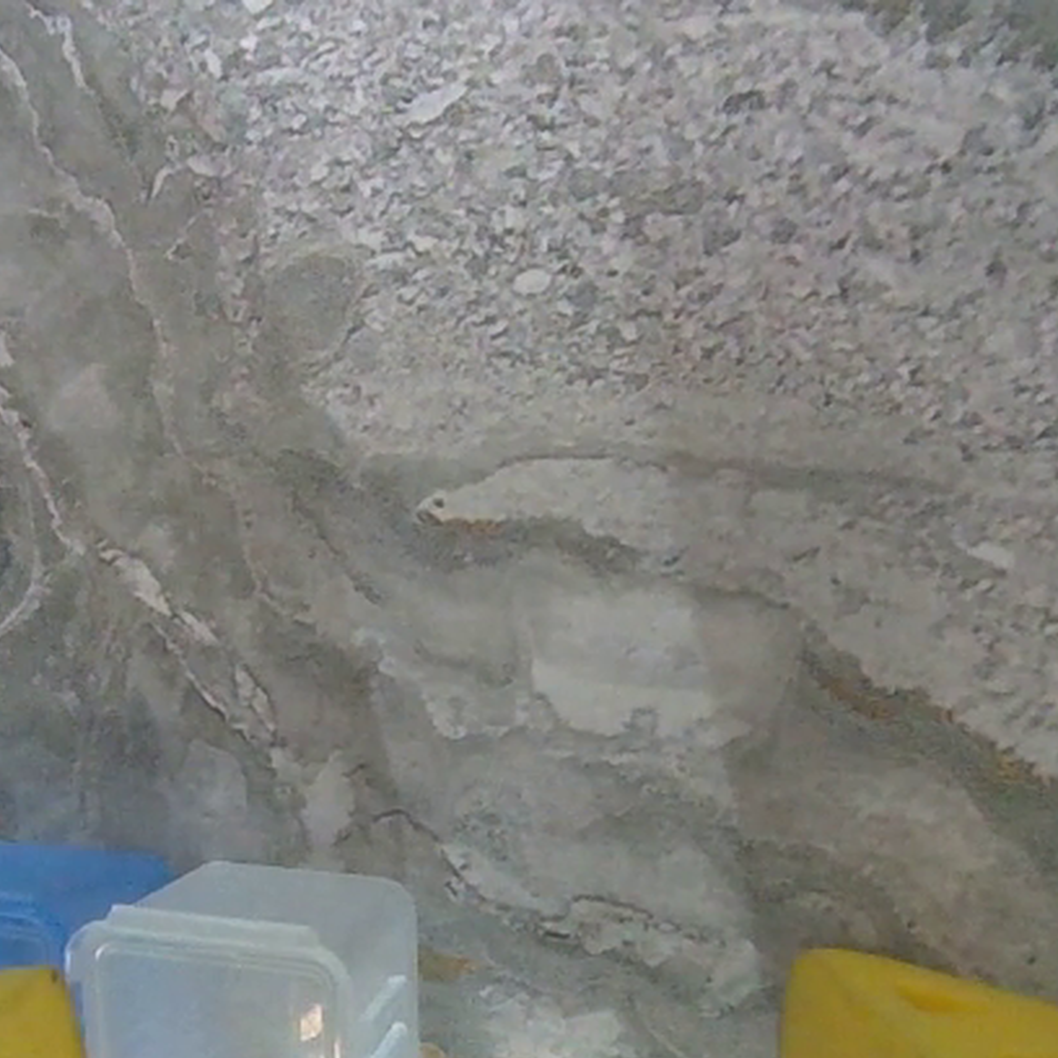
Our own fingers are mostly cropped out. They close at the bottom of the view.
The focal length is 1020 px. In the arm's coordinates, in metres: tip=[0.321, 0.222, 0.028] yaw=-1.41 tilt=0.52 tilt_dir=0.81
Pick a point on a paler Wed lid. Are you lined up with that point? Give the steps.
Paler Wed lid: at (245, 1051)
Going straight down, the gripper lands at: (466, 958)
Gap right in the image ≈ -0.015 m
Gap up in the image ≈ -0.003 m
Image right, in the arm's axes = (cos(yaw), sin(yaw)) = (cos(-1.41), sin(-1.41)) = (0.160, -0.987)
Image up, in the arm's axes = (-sin(yaw), cos(yaw)) = (0.987, 0.160)
Move = gap right × image right + gap up × image up = -0.015 × (0.160, -0.987) + (-0.003) × (0.987, 0.160) = (-0.005, 0.014) m
New position = tip + move = (0.321, 0.222) + (-0.005, 0.014) = (0.316, 0.236) m
Distance to move = √((-0.005)² + 0.014²) = 0.015 m
Lined up (within 0.02 m)? 0.015 < 0.02, so yes
